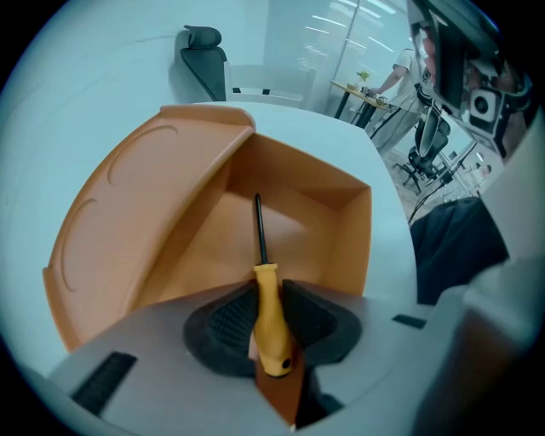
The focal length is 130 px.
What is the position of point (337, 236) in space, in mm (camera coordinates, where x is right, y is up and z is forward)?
(72, -20, 130)

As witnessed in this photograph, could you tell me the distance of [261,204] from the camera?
14.0 cm

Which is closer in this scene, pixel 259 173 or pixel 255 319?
pixel 255 319

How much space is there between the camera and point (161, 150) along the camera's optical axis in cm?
8.3

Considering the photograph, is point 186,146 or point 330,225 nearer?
point 186,146

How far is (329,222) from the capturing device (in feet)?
0.462

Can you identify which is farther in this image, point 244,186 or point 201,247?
point 244,186

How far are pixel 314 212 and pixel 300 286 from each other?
0.084 meters

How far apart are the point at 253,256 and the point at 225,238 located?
0.033 metres

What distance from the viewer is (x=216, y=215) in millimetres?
129

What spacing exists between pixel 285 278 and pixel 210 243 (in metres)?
0.079

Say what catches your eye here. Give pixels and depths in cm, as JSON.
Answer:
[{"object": "orange box", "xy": [298, 213], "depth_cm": 14.1}, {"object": "screwdriver", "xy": [270, 328], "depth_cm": 8.7}]

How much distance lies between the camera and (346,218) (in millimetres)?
125

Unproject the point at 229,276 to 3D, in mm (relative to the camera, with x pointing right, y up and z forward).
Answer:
(-38, -53, 109)

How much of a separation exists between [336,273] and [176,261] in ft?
0.474

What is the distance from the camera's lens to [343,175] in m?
0.106

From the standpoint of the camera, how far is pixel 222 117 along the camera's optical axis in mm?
98

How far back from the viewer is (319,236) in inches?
5.26
